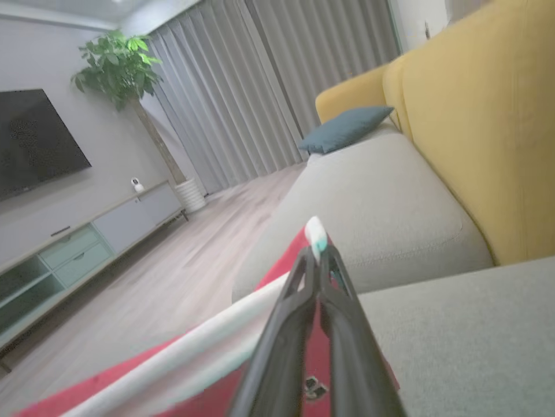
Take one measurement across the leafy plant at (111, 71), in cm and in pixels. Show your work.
Real size ≈ 79.7 cm
Edges: (78, 88), (149, 53)
Size in pixels = sqrt((149 - 78)^2 + (88 - 53)^2) = 79 px
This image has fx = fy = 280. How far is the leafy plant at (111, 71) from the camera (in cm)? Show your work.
Distance = focal length * real size / size in pixels = 280 * 79.7 / 79 = 282.5 cm
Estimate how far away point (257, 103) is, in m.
3.552
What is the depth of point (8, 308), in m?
1.680
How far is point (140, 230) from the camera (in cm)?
253.7
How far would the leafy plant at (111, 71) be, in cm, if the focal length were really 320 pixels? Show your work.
Distance = focal length * real size / size in pixels = 320 * 79.7 / 79 = 322.8 cm
